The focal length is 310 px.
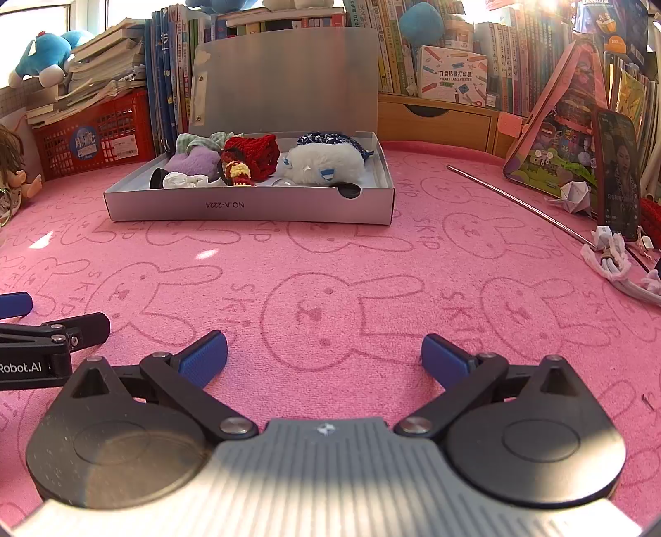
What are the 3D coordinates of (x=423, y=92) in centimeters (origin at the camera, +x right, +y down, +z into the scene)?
(15.7, -28.0, 43.3)

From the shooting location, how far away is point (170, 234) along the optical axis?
25.3 cm

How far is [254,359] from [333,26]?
0.494 m

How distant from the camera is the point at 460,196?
0.325 metres

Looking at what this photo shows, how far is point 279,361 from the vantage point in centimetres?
15.0

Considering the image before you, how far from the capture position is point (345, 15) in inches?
15.14

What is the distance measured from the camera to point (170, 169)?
12.28 inches

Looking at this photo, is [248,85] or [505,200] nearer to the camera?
[505,200]

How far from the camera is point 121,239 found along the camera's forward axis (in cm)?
24.8

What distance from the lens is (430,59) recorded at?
15.67 inches

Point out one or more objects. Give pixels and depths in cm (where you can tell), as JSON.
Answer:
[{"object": "white fluffy toy", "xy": [322, 163], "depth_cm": 30.6}, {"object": "purple plush", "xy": [194, 161], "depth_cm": 31.4}, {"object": "small knit doll", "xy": [238, 172], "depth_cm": 29.9}, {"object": "thin metal rod", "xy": [517, 201], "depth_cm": 31.7}, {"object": "pink house toy", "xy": [566, 124], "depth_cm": 29.5}, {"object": "phone", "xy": [618, 174]}]

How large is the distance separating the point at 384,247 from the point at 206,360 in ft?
0.541

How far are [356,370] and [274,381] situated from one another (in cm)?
4.1

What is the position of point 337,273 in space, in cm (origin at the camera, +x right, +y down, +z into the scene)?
(0.7, 0.7, 21.0)

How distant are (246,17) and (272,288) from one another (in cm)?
48.5

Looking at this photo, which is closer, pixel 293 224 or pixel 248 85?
pixel 293 224

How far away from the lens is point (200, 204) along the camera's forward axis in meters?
0.259

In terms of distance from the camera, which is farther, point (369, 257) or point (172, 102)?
point (172, 102)
